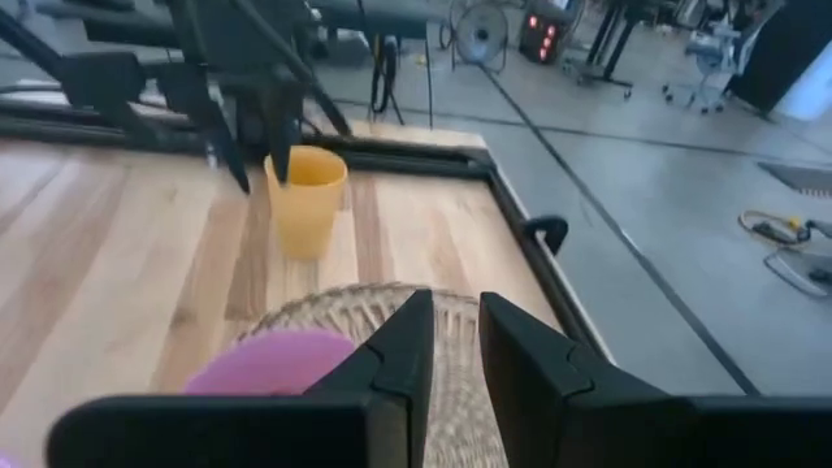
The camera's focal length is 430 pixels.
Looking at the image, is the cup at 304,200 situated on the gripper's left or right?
left
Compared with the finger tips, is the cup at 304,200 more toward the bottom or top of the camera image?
top
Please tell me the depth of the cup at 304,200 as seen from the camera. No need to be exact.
16 in
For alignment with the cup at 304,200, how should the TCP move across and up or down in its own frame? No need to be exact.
left by 5 in, down by 2 in
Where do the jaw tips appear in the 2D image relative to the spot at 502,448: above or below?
above
